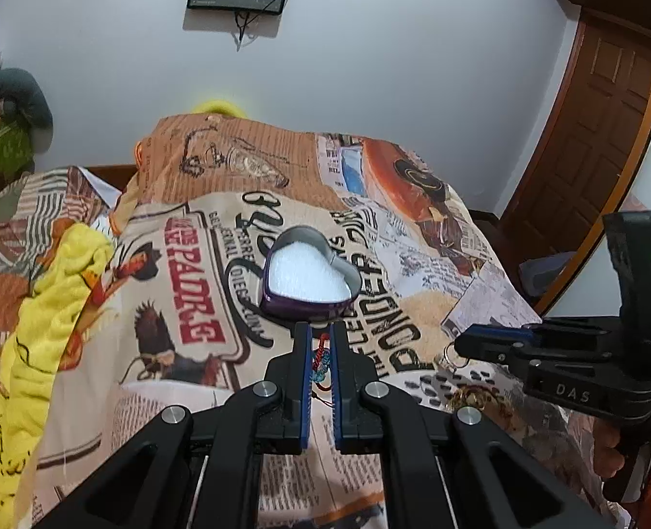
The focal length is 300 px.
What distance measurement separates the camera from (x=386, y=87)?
1.292 metres

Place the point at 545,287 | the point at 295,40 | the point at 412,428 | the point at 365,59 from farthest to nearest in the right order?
1. the point at 545,287
2. the point at 365,59
3. the point at 295,40
4. the point at 412,428

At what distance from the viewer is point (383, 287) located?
36.1 centimetres

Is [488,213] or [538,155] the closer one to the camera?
[538,155]

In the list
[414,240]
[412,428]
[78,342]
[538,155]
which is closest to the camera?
[412,428]

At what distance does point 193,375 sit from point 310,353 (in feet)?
0.446

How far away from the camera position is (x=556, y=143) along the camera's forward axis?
1.472 metres

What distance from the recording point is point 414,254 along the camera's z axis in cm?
41.2

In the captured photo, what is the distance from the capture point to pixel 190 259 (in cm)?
28.2

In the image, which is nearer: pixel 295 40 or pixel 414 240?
pixel 414 240

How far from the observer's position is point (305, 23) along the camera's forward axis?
983mm

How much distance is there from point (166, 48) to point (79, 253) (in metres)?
1.090

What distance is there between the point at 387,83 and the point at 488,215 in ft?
4.637

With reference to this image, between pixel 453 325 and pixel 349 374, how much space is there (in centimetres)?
25.8

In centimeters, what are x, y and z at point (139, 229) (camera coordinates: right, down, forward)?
(-27.0, -4.9, 36.9)

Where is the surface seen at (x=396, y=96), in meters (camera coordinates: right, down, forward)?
(0.368, -0.867, 1.334)

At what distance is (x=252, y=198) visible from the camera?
42.5 centimetres

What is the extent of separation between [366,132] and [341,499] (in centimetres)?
156.7

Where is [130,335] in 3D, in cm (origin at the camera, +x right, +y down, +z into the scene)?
(-16.5, 6.2, 20.7)

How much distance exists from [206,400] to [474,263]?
468 millimetres

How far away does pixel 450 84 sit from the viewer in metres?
1.332

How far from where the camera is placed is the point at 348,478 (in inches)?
5.97
